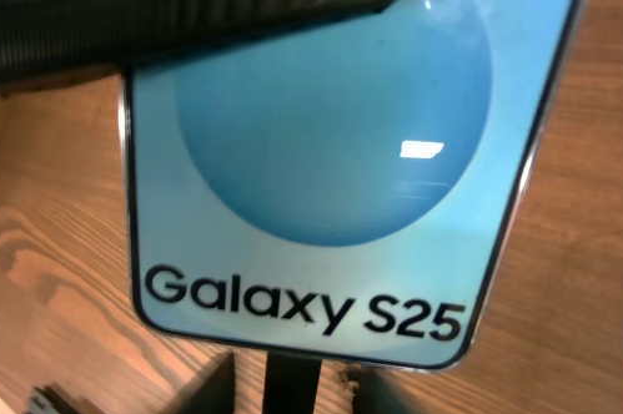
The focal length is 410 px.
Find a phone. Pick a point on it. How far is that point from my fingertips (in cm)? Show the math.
Where the fingertips would meet: pixel (296, 371), depth ≈ 9.5 cm
Phone: pixel (330, 142), depth ≈ 6.6 cm
Ahead = object depth - fingertip depth = 6.6 - 9.5 = -2.9 cm
Right of the fingertips ≈ 0.6 cm
Down from the fingertips ≈ -4.8 cm
Straight-line distance = √(ahead² + right² + down²) = √((-2.9)² + 0.6² + (-4.8)²) = 5.6 cm
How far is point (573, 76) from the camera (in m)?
0.34
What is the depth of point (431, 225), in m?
0.07
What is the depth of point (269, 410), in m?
0.09
